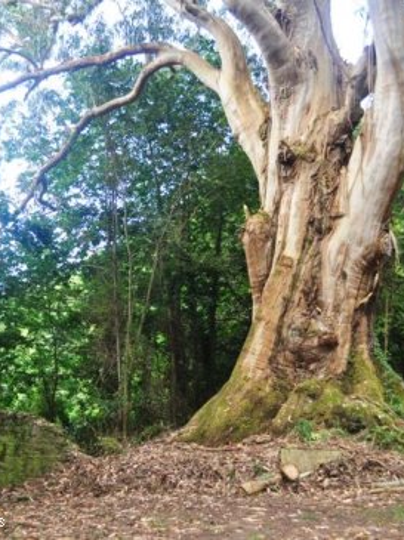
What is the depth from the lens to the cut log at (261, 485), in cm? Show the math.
Edge pixels: (242, 490), (281, 477)
Physical size across the view ≈ 38.7 cm
Apparent size = √((281 - 242)² + (490 - 477)²) = 41 px
Focal length ≈ 690 px
Distance from the camera = focal length × physical size / apparent size = 690 × 38.7 / 41 = 651.3 cm
